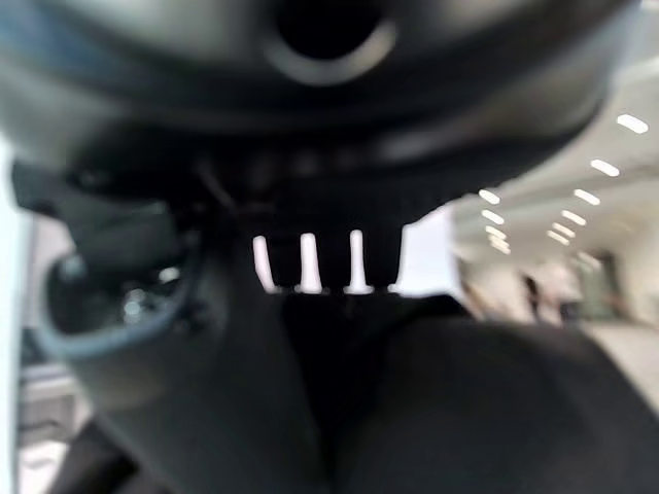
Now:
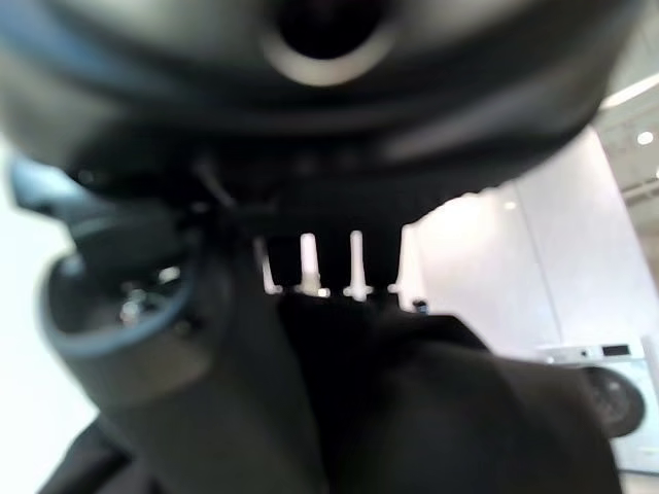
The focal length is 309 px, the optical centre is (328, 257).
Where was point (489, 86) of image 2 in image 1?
on the gripper
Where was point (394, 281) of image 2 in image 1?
on the gripper
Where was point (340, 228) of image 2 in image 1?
on the gripper
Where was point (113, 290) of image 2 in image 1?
on the gripper
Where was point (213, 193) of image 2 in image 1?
on the gripper
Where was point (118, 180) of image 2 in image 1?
on the gripper
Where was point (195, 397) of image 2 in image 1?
on the gripper
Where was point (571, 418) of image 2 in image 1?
on the gripper
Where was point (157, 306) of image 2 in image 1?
on the gripper
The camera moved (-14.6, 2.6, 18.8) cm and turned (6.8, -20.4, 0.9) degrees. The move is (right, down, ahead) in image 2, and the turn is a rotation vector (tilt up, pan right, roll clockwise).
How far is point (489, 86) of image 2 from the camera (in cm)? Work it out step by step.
Match in image 1: it moves with the camera, so can't triangulate
Estimated depth ≈ 4.9 cm
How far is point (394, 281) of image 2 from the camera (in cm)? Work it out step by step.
Match in image 1: it moves with the camera, so can't triangulate
Estimated depth ≈ 12.9 cm
